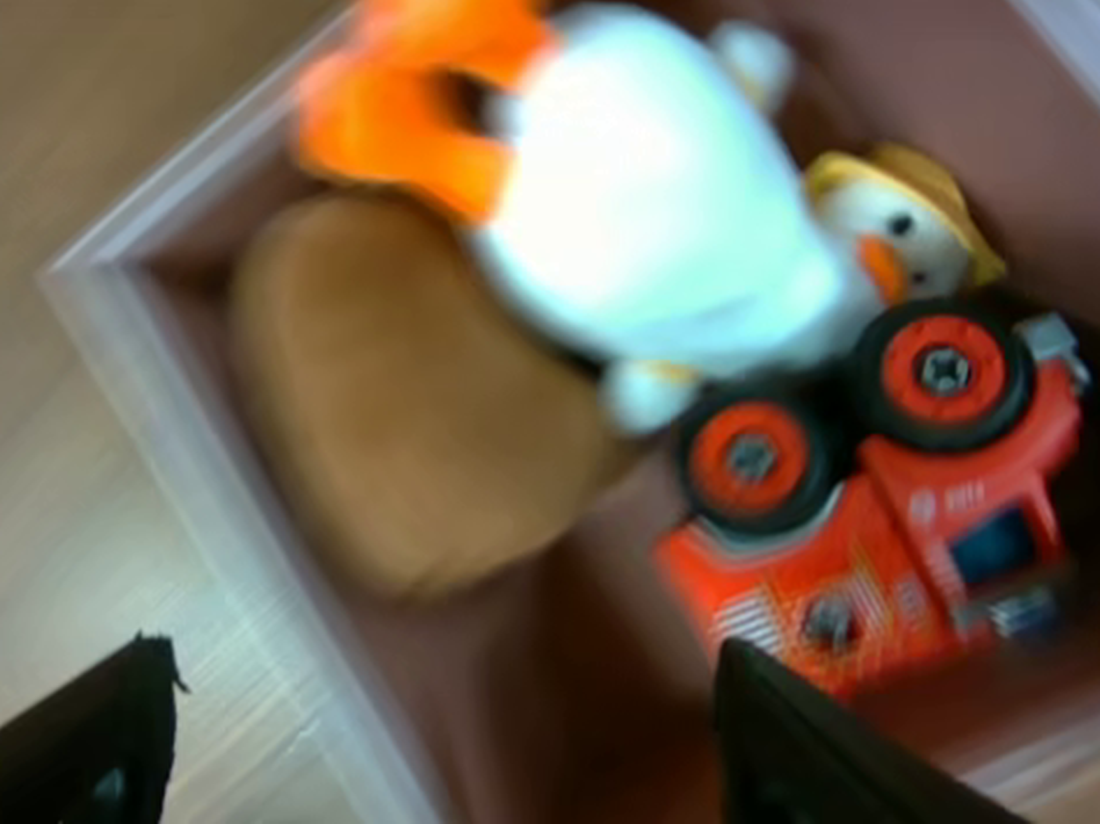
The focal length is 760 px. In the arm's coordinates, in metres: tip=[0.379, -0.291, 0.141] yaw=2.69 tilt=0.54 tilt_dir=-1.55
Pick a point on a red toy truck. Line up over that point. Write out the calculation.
Red toy truck: pixel (869, 553)
Where the gripper would land: (544, 553)
Error right in the picture ≈ 0.070 m
Error up in the picture ≈ 0.005 m
Picture right, in the arm's axes = (cos(yaw), sin(yaw)) = (cos(2.69), sin(2.69)) = (-0.900, 0.436)
Picture up, in the arm's axes = (-sin(yaw), cos(yaw)) = (-0.436, -0.900)
Move = error right · picture right + error up · picture up = 0.070 · (-0.900, 0.436) + 0.005 · (-0.436, -0.900) = (-0.065, 0.026) m
Target = tip + move = (0.379, -0.291) + (-0.065, 0.026) = (0.314, -0.265) m
Length of the move = √((-0.065)² + 0.026²) = 0.070 m
Lined up to begin with (within 0.02 m)? 0.070 ≥ 0.02, so no
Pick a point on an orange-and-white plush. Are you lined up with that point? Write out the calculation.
Orange-and-white plush: pixel (625, 193)
Where the gripper would land: (544, 553)
Error right in the picture ≈ 0.019 m
Error up in the picture ≈ 0.082 m
Picture right, in the arm's axes = (cos(yaw), sin(yaw)) = (cos(2.69), sin(2.69)) = (-0.900, 0.436)
Picture up, in the arm's axes = (-sin(yaw), cos(yaw)) = (-0.436, -0.900)
Move = error right · picture right + error up · picture up = 0.019 · (-0.900, 0.436) + 0.082 · (-0.436, -0.900) = (-0.053, -0.066) m
Target = tip + move = (0.379, -0.291) + (-0.053, -0.066) = (0.326, -0.357) m
Length of the move = √((-0.053)² + (-0.066)²) = 0.085 m
Lined up (within 0.02 m)? 0.085 ≥ 0.02, so no
